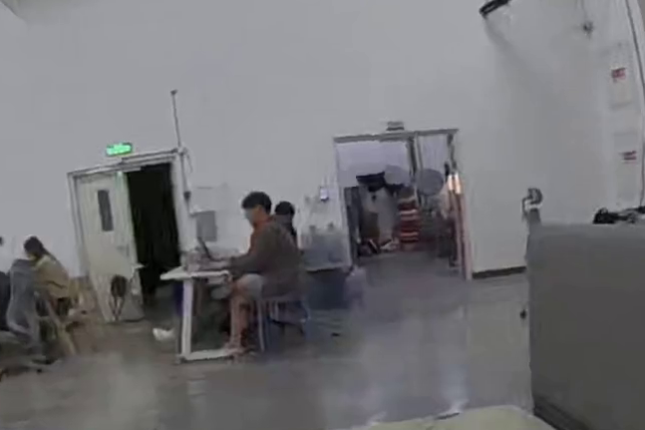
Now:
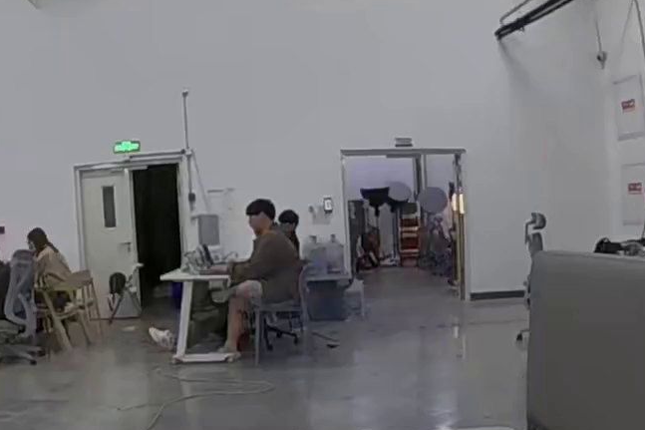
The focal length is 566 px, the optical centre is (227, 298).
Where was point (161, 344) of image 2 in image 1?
[166, 344]
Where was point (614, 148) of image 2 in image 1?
[606, 117]
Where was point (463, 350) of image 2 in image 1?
[467, 330]
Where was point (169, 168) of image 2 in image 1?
[163, 167]
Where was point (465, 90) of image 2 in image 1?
[453, 69]
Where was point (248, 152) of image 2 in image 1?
[239, 144]
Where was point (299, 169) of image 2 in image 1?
[291, 158]
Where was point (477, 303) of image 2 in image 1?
[479, 282]
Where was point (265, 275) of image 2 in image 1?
[264, 268]
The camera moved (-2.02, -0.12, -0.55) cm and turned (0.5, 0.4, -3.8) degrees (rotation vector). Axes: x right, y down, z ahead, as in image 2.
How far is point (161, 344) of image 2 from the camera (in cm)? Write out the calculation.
In image 1: (166, 344)
Lens distortion: small
Corrected for the turn = (166, 344) rotated by (-0.5, -0.4, 3.8) degrees = (159, 345)
Parallax in x = 159 - 161 = -2 px, too small to triangulate
Estimated depth: about 551.3 cm
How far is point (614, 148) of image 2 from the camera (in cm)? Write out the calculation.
In image 1: (606, 117)
Lens distortion: too large to triangulate
Estimated depth: about 690.3 cm
